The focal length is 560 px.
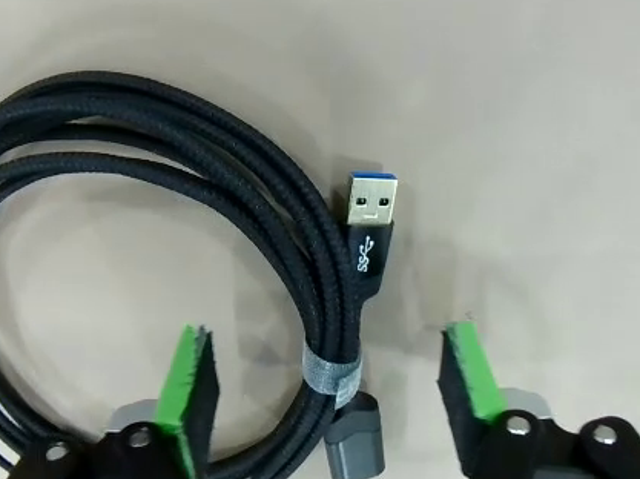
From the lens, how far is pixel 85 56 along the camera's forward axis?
0.14 meters

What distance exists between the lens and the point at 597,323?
15.8cm

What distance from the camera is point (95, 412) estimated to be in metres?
0.18

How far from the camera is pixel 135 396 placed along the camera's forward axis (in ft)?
0.59

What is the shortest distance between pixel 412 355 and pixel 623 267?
0.07 meters

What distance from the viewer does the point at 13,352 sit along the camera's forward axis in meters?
0.18

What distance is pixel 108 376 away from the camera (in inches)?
6.96

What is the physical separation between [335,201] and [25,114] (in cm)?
8.6

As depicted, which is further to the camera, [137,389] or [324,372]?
[137,389]

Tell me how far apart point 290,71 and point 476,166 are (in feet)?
0.18

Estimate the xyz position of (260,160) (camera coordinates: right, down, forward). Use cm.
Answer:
(-1.4, -1.9, 13.1)

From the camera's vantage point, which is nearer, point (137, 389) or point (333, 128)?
point (333, 128)

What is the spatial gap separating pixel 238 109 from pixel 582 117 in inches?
3.58

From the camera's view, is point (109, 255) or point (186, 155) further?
point (109, 255)

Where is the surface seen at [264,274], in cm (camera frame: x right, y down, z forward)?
(-1.6, 1.0, 15.7)

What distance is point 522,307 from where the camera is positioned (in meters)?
0.16

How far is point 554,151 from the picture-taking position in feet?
0.45

